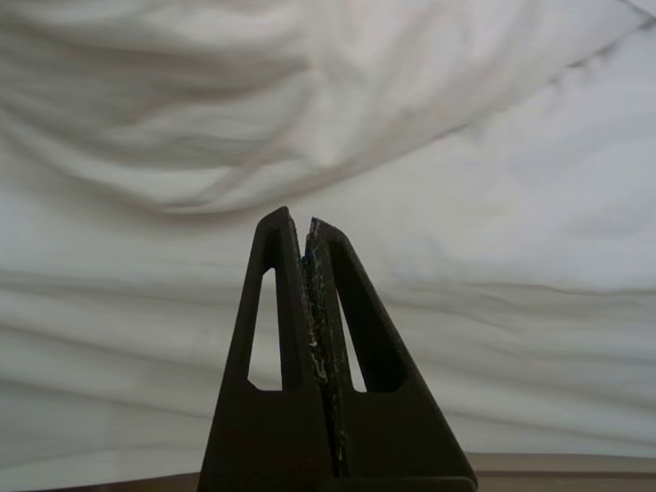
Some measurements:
What's the z-distance of pixel (54, 241) from the camera? Reply in plain English.

11.2 inches.

Depth-wise, which is further back, pixel (155, 24) or pixel (560, 279)? Reply in plain English.

The more distant is pixel (560, 279).

By how much does the camera's distance to pixel (639, 103) exceed its distance to pixel (109, 306)? Reply in plain English.

Around 2.4 inches, I think.

